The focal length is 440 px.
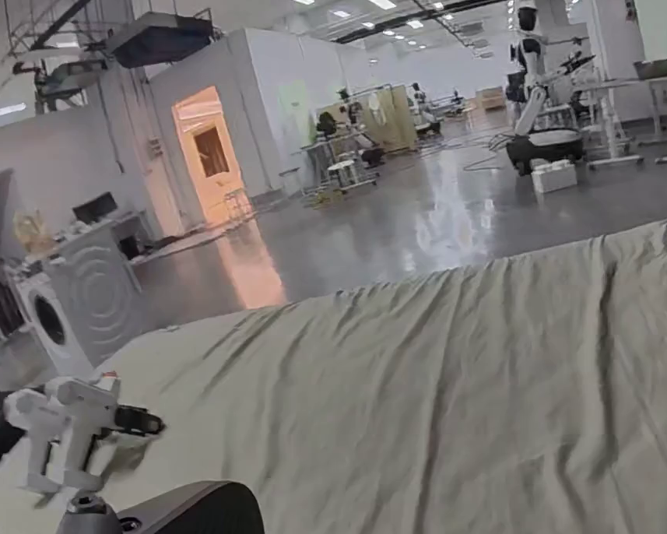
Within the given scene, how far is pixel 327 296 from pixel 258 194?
644.4 cm

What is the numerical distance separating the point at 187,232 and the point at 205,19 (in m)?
3.472

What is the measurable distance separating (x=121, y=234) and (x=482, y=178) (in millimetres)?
5778

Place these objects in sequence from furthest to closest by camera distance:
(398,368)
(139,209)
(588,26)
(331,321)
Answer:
1. (139,209)
2. (588,26)
3. (331,321)
4. (398,368)

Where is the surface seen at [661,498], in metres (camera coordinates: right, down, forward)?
(0.272, 0.211, 0.277)

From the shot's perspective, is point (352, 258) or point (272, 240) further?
point (272, 240)

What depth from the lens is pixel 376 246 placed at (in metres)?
3.329

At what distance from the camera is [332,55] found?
715.8cm

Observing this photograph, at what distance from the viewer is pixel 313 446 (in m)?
0.566

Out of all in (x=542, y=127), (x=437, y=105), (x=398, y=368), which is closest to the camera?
(x=398, y=368)

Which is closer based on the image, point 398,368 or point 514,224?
point 398,368

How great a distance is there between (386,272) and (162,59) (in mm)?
6054

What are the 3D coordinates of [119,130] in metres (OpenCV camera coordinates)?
(-3.705, -2.183, 6.882)

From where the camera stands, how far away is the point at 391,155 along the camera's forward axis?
687.8cm

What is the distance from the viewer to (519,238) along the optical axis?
2395 mm

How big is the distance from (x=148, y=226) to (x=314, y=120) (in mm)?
3242

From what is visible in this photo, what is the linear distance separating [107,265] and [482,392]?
2.673 m

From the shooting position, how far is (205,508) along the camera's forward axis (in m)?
0.087

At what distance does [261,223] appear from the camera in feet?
19.573

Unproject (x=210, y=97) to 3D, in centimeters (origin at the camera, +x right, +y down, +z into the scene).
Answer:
(-220.5, -274.6, 713.0)

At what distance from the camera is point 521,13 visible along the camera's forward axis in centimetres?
332.9

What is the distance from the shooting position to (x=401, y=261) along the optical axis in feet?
9.256
